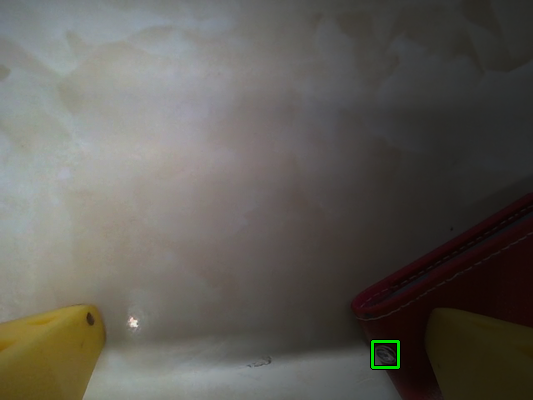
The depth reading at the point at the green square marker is 3.9 inches.
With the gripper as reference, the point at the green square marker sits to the right.
